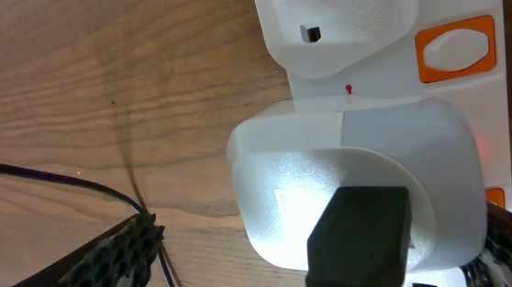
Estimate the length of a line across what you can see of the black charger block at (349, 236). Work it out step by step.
True span: about 1.9 cm
Edge pixels: (309, 236), (409, 236)
Apparent span = 409 - 309 = 100 px
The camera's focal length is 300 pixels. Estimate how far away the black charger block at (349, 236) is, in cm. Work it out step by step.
Depth = focal length * true span / apparent span = 300 * 1.9 / 100 = 5.7 cm
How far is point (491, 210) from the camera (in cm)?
8.0
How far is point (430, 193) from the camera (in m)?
0.065
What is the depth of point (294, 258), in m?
0.089
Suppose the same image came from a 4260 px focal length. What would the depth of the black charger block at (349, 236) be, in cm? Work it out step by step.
Depth = focal length * true span / apparent span = 4260 * 1.9 / 100 = 80.9 cm
